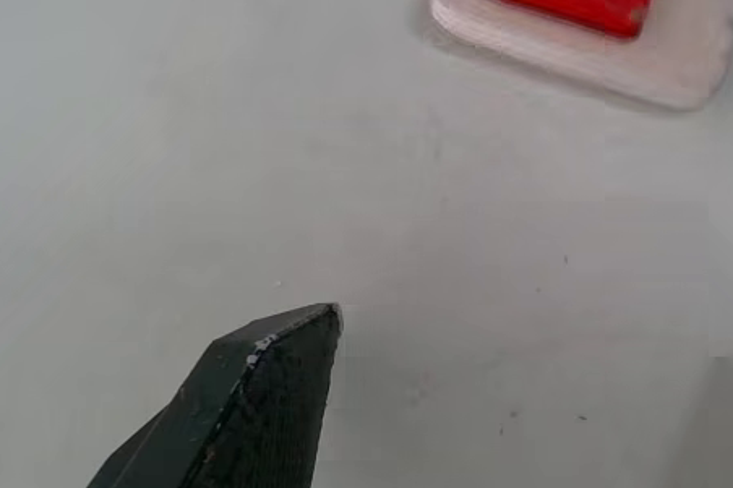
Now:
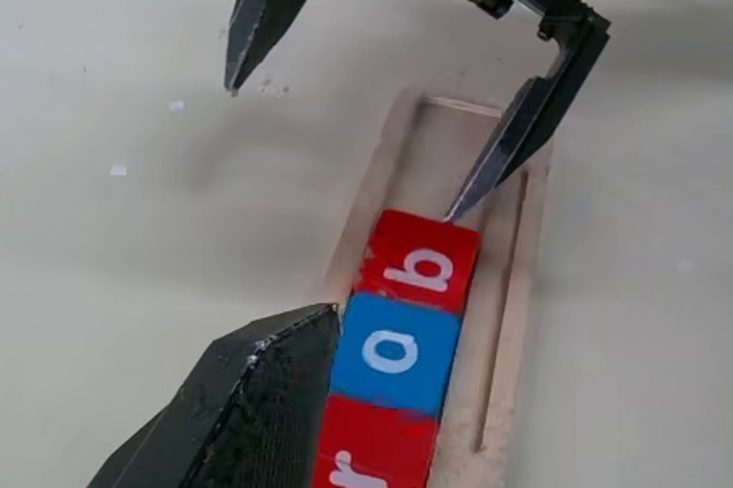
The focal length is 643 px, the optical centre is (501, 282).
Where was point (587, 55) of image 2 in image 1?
out of view
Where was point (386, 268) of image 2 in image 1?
out of view
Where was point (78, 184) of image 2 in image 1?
out of view
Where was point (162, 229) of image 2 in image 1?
out of view
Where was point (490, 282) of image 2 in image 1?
out of view
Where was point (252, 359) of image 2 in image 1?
on the gripper
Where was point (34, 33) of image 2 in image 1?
out of view
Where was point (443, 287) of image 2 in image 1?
out of view
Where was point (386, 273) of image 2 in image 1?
out of view
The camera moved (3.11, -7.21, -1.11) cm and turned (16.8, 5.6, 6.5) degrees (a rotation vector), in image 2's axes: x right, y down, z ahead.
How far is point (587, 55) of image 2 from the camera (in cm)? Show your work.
In image 1: out of view, so can't triangulate
Depth ≈ 19.4 cm
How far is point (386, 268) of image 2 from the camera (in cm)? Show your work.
In image 1: out of view, so can't triangulate
Depth ≈ 18.5 cm
